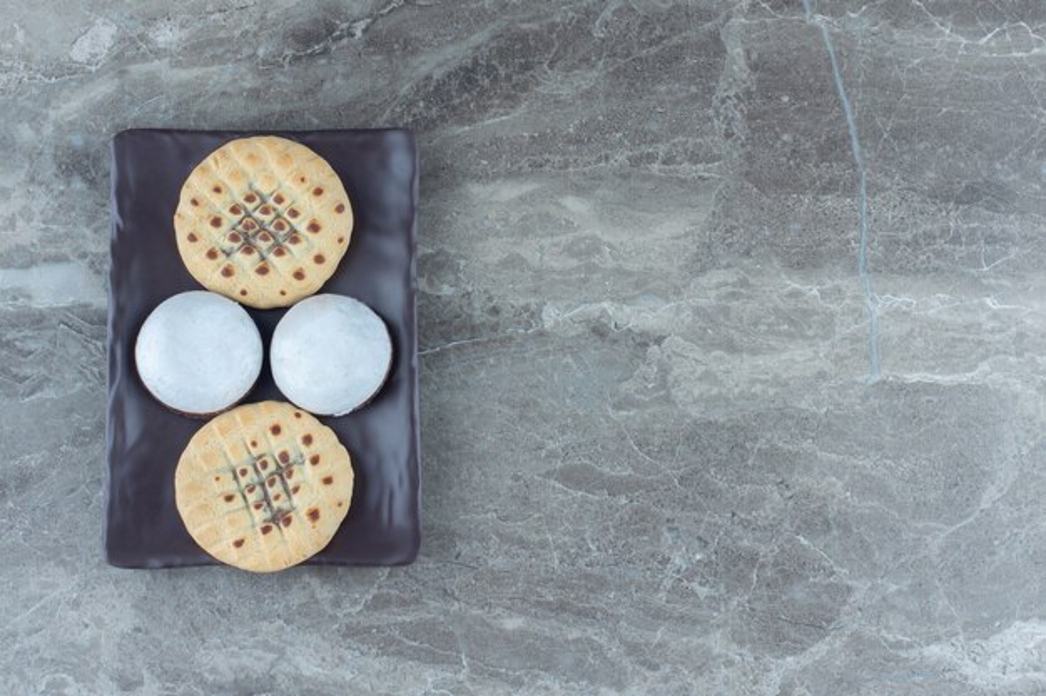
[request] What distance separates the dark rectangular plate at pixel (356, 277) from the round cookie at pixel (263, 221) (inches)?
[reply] Roughly 2.3 inches.
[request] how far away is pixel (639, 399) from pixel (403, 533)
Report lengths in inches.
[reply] Approximately 6.1 inches.
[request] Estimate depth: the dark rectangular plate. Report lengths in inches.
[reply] I'd estimate 33.6 inches.
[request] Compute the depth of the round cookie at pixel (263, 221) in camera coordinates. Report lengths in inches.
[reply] It's about 32.9 inches away.
